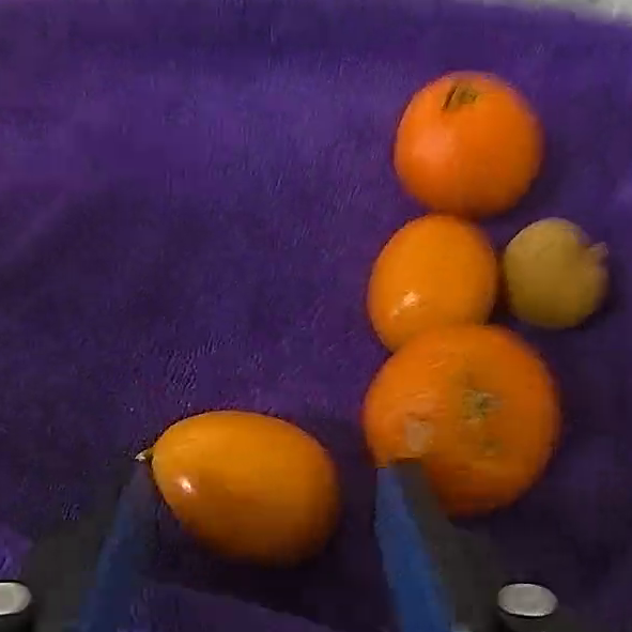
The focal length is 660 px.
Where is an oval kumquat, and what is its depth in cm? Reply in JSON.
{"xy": [248, 483], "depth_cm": 12.4}
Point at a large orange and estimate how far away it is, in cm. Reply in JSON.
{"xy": [466, 415], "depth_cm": 12.1}
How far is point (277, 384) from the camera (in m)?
0.167
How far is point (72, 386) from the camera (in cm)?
17.4
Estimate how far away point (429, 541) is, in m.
0.089
